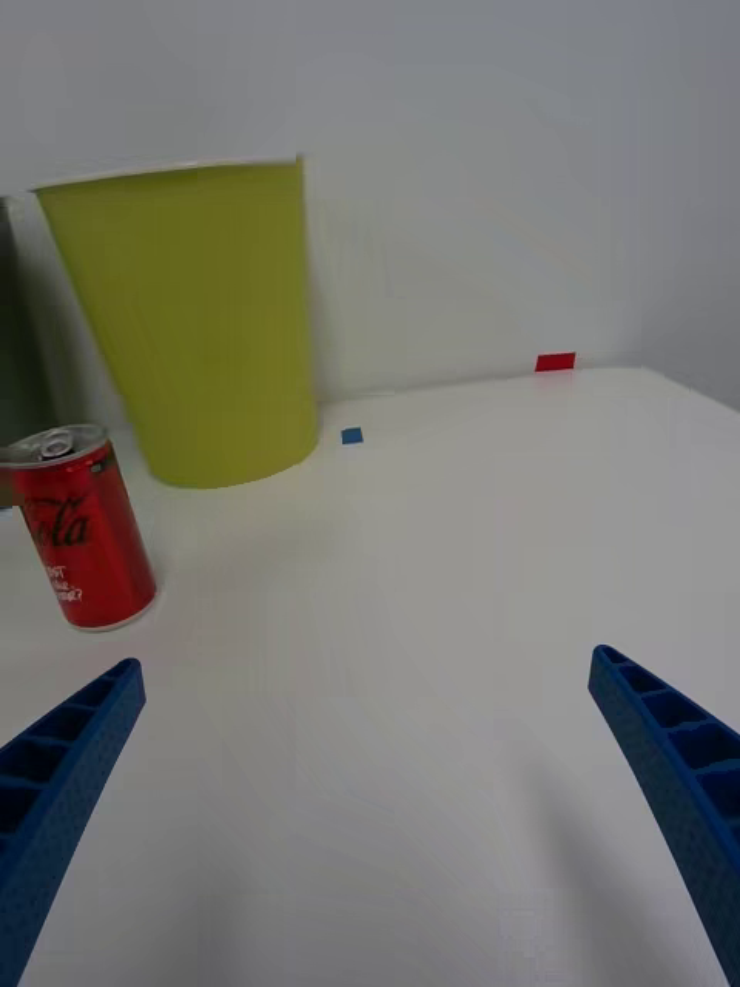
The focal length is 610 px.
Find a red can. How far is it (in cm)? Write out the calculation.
Pixel: (76, 501)
Opposite edges: (49, 430), (114, 625)
Size in pixels = √((114 − 49)² + (625 − 430)²) = 206 px
Physical size ≈ 11.2 cm
Distance from the camera = focal length × physical size ÷ size in pixels = 610 × 11.2 ÷ 206 = 33.2 cm
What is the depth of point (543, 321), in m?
0.650
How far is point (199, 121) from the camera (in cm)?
51.8
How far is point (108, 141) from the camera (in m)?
0.514
